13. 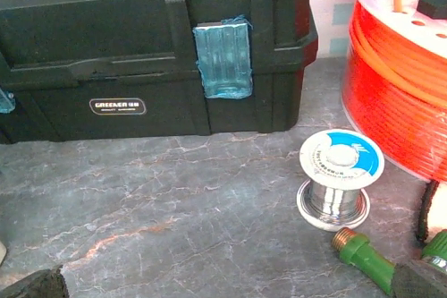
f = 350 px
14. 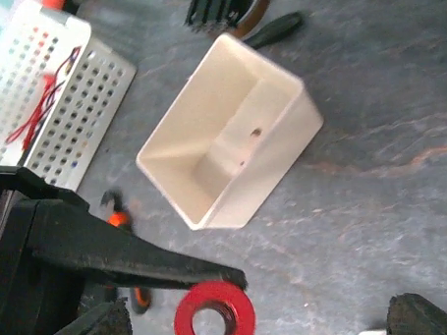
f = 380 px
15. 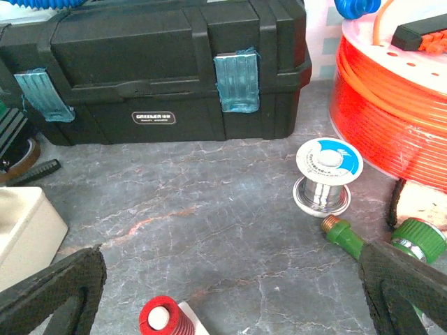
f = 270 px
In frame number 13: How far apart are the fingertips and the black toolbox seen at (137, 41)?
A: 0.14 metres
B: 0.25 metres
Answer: B: 0.25 metres
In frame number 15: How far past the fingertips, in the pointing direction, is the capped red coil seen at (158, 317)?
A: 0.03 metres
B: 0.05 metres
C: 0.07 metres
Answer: B: 0.05 metres
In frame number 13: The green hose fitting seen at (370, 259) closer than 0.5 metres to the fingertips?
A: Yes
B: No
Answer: A: Yes
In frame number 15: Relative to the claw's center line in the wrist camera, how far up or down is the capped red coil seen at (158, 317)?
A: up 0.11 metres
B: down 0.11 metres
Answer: B: down 0.11 metres
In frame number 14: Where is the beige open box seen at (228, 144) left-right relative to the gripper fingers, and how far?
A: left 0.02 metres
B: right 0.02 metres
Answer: A: left 0.02 metres
